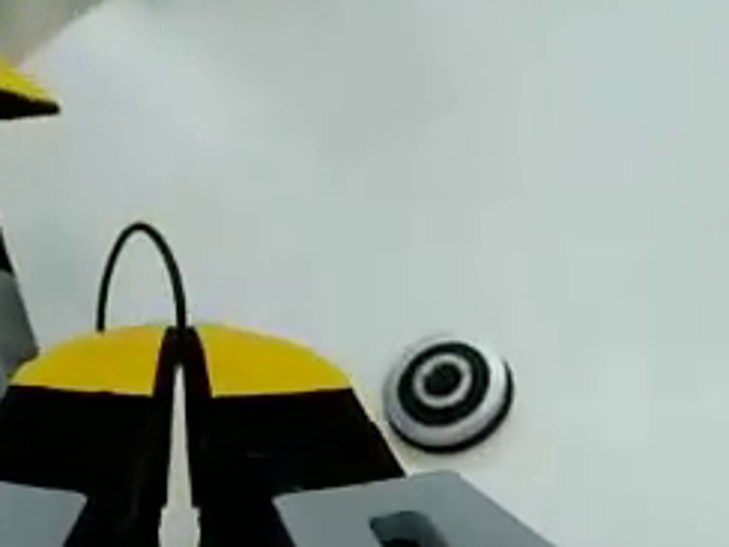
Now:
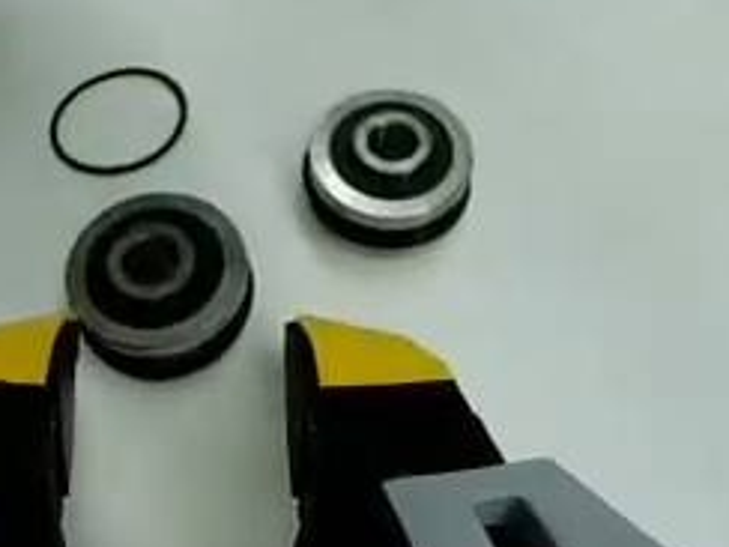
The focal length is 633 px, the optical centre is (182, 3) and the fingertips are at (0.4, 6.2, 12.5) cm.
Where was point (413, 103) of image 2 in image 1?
[454, 341]
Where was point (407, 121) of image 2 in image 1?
[452, 360]
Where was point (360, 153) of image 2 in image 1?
[419, 397]
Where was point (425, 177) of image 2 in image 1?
[471, 401]
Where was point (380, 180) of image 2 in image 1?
[438, 412]
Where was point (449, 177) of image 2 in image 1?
[490, 393]
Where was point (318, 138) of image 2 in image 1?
[389, 388]
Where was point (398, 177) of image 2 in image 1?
[451, 407]
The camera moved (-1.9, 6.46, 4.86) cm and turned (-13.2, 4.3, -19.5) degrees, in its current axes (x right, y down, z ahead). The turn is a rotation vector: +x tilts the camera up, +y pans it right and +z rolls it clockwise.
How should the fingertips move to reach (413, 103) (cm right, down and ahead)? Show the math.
In image 1: (454, 341)
Lens distortion: too large to triangulate
Depth by eye ≈ 15.4 cm
Right of the camera ≈ 6.0 cm
Down from the camera ≈ 2.6 cm
From the fingertips = (right, down, depth) - fingertips = (6.0, 2.6, 15.4) - (0.4, 6.2, 12.5) = (5.6, -3.6, 2.9) cm
Between the fingers? no
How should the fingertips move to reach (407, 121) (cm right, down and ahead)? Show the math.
In image 1: (452, 360)
Lens distortion: too large to triangulate
Depth by eye ≈ 14.9 cm
Right of the camera ≈ 5.6 cm
Down from the camera ≈ 2.9 cm
From the fingertips = (right, down, depth) - fingertips = (5.6, 2.9, 14.9) - (0.4, 6.2, 12.5) = (5.2, -3.3, 2.4) cm
Between the fingers? no
